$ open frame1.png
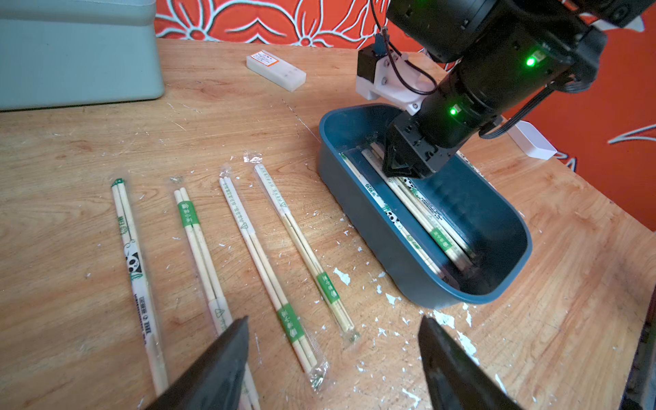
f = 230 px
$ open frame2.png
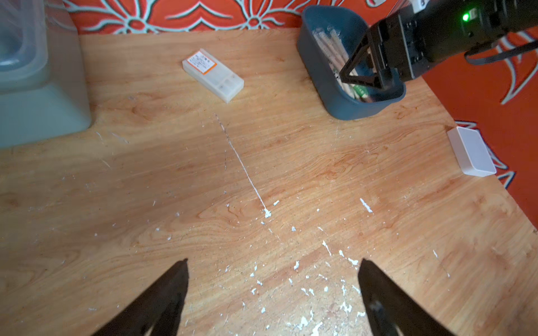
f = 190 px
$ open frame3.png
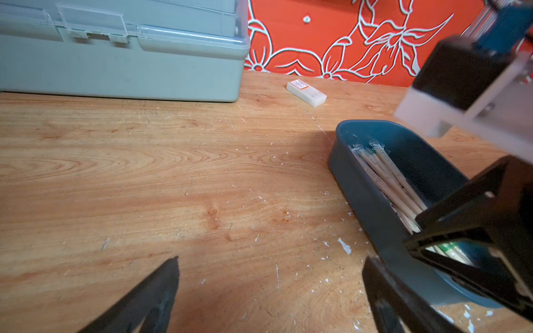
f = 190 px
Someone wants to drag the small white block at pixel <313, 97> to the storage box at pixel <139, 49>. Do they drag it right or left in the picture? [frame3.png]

left

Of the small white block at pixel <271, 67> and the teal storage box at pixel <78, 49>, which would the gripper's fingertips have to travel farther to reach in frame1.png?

small white block

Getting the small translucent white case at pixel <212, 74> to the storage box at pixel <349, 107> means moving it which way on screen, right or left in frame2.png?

right

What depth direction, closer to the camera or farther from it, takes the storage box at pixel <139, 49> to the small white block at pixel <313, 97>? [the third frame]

farther

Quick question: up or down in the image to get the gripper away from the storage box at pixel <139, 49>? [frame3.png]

down

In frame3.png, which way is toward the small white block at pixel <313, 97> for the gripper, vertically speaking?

up

